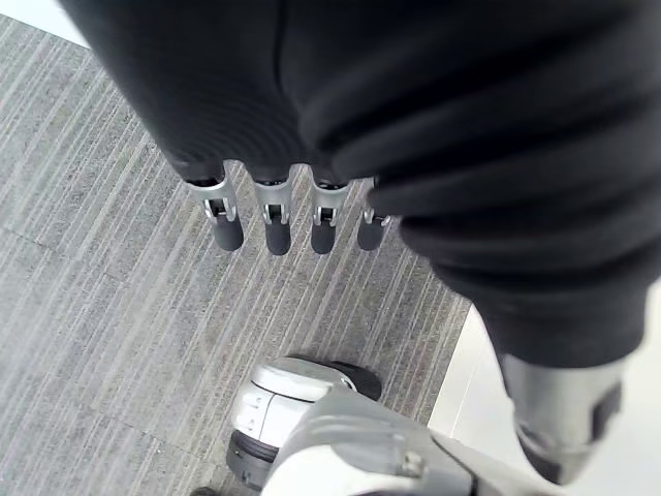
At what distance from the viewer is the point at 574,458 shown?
0.14 meters

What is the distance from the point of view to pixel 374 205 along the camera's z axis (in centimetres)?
8.5

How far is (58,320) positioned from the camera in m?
0.56

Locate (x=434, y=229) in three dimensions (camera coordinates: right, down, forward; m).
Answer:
(0.023, -0.006, 0.076)

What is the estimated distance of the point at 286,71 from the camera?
61mm

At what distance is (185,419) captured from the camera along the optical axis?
560 mm

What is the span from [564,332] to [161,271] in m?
0.63

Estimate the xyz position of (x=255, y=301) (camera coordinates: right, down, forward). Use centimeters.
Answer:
(-15.6, 8.4, 58.5)

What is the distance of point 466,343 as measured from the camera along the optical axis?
22.34 inches

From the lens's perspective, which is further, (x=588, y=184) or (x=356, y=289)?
(x=356, y=289)

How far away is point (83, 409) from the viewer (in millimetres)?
549

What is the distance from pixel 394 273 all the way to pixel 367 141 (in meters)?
0.53

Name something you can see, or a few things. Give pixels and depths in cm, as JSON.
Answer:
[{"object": "floor", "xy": [93, 310], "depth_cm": 56.8}]

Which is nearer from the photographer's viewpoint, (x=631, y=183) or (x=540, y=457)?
(x=631, y=183)

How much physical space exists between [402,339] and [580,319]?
52.4 centimetres

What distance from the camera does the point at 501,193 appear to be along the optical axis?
0.206 ft

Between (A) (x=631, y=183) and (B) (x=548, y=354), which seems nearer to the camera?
(A) (x=631, y=183)

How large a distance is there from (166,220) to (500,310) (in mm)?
631
